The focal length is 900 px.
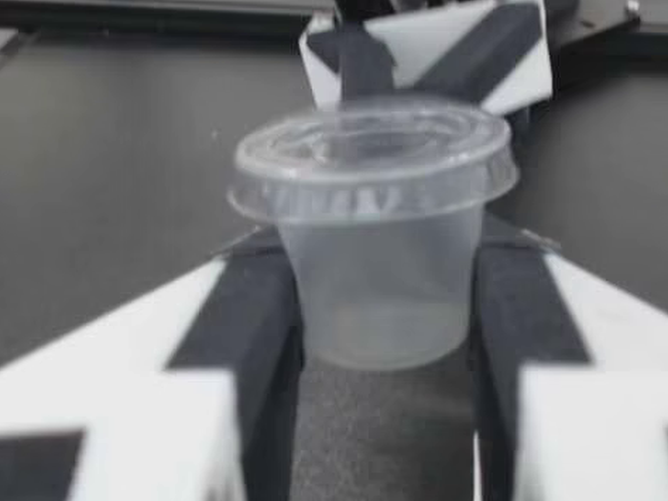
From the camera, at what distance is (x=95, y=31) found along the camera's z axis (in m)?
0.65

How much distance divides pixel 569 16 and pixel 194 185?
0.27 meters

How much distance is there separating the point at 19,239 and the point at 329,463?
20.5cm

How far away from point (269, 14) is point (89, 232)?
0.26 m

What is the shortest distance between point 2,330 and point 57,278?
3.8cm

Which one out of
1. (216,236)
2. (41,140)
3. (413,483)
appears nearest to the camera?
(413,483)

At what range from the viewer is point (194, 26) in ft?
2.12

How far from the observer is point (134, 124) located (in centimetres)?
53.2

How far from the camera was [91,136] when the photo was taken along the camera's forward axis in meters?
0.52

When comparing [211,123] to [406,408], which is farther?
[211,123]

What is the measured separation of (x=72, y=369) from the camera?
0.07 meters

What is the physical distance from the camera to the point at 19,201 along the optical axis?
0.47m

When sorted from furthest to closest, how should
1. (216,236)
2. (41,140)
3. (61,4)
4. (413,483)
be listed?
(61,4) → (41,140) → (216,236) → (413,483)

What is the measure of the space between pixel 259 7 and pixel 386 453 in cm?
40.5

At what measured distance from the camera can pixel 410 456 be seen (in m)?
0.33

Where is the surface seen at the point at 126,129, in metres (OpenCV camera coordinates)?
(-0.120, -0.071, 0.529)

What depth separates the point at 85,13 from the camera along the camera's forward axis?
65.9cm

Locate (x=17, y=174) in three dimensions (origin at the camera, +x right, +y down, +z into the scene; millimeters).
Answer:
(-168, -41, 487)

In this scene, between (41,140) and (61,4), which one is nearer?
(41,140)

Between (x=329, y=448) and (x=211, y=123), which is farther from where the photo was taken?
(x=211, y=123)

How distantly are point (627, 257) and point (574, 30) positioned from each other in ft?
0.65

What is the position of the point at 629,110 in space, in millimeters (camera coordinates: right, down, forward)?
(180, -86, 542)

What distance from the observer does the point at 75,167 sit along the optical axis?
1.615ft
